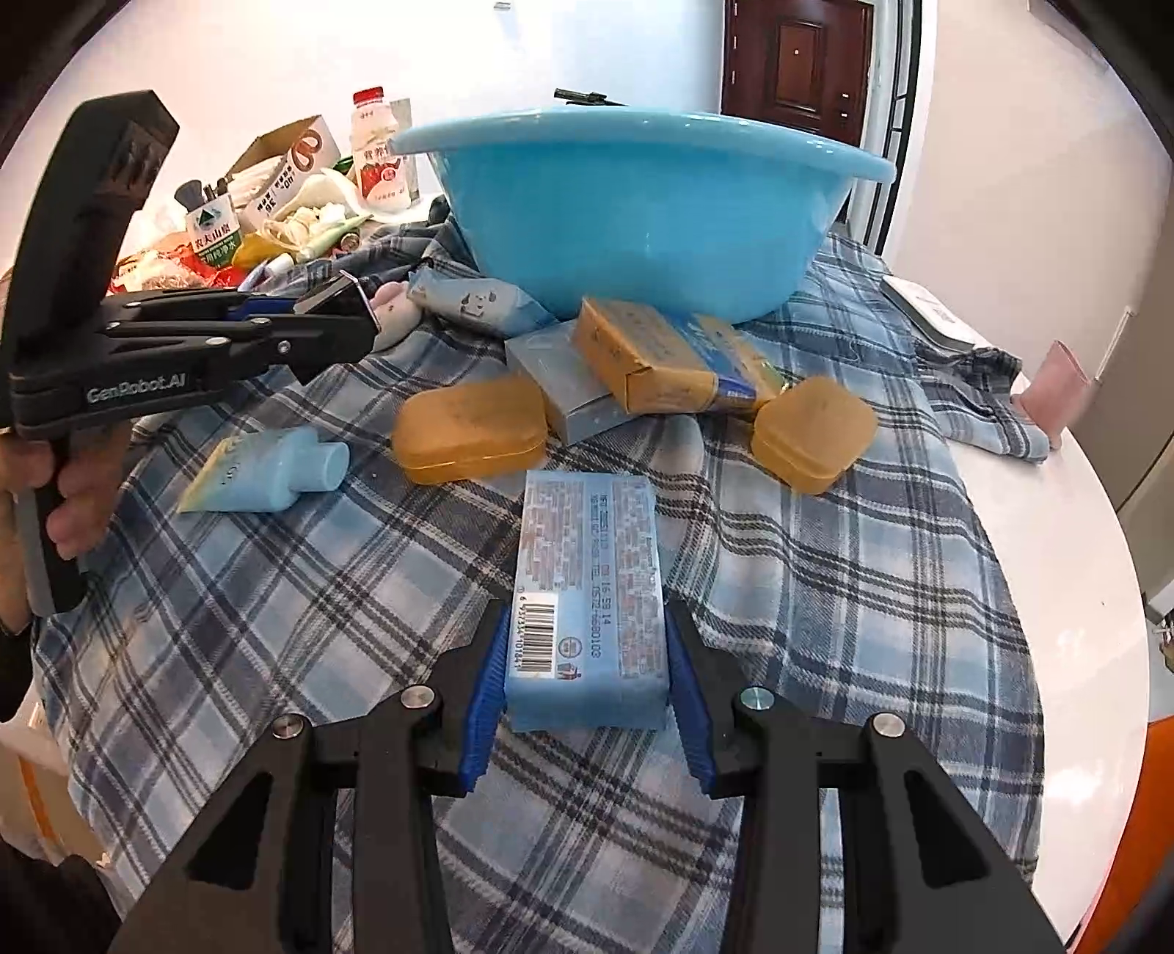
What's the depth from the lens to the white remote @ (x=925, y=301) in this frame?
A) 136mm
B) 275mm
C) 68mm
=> B
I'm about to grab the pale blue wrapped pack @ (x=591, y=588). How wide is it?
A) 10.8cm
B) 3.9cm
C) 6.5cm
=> B
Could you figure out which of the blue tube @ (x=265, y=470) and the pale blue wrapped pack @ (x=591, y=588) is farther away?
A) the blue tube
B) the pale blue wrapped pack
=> A
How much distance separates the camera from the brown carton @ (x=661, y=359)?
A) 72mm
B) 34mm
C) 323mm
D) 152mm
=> D
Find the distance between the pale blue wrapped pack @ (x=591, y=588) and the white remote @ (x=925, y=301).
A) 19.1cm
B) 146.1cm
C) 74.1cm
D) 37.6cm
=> D
